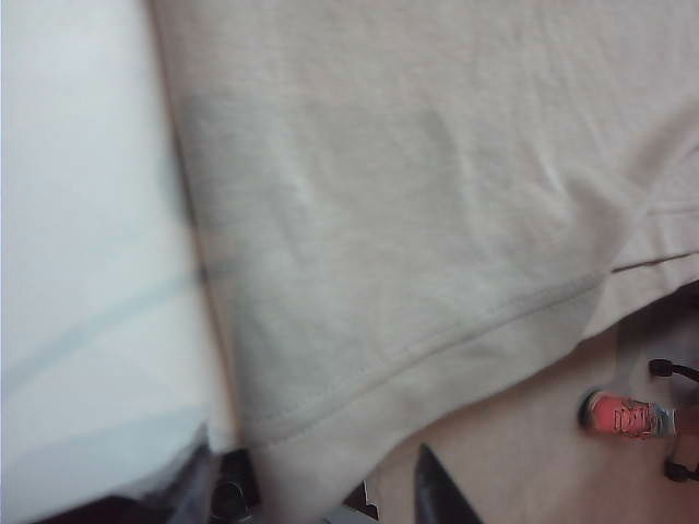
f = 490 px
How far forward along the tool axis does the cloth seen at (426, 179) sit relative to the gripper's fingertips?
Options: 0.038 metres | 0.019 metres | 0.074 metres | 0.144 metres
Answer: 0.074 metres
If I want the fingers aimed exactly at the cloth seen at (426, 179), how do I shift them without going forward?
Options: left 0.028 metres, up 0.031 metres | left 0.028 metres, down 0.031 metres | right 0.028 metres, up 0.031 metres | right 0.028 metres, down 0.031 metres
Answer: right 0.028 metres, up 0.031 metres
